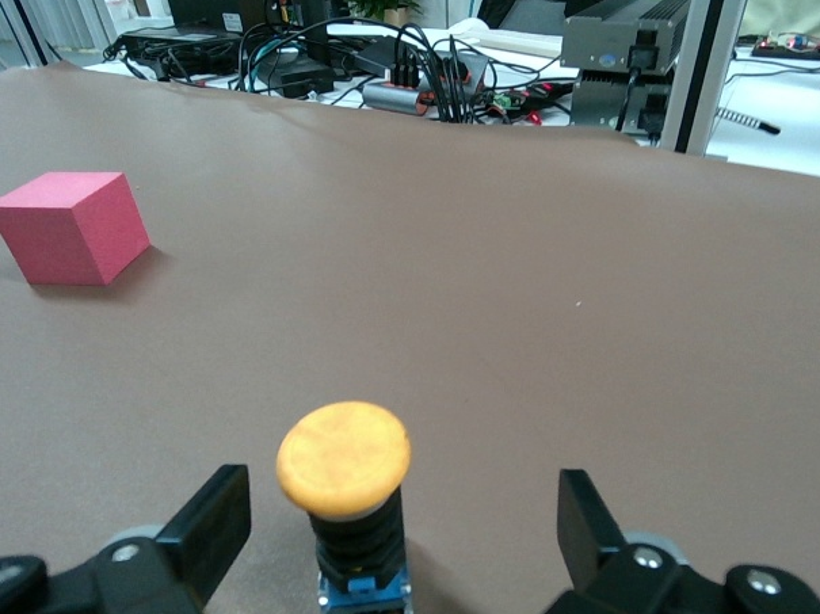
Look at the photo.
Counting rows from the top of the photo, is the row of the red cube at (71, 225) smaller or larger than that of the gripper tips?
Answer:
smaller
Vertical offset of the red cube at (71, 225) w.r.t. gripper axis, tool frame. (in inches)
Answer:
4 up
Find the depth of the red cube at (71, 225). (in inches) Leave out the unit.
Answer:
13
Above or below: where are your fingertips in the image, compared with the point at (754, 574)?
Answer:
above
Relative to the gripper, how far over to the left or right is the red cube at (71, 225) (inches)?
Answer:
9 to the left
